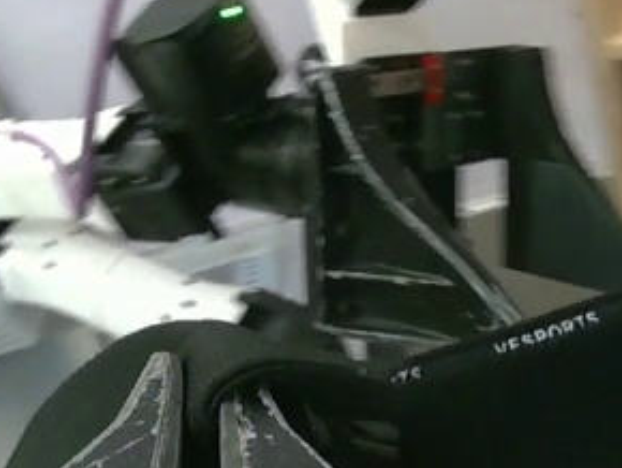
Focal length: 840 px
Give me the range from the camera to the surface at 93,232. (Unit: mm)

Its depth is about 593 millimetres.

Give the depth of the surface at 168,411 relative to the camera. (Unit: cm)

Estimated at 10.9 centimetres.

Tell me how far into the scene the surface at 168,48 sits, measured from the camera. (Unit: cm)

36.7 centimetres.

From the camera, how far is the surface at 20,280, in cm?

Roughly 61.9 centimetres.

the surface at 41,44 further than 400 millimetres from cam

Yes

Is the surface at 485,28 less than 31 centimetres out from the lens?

No

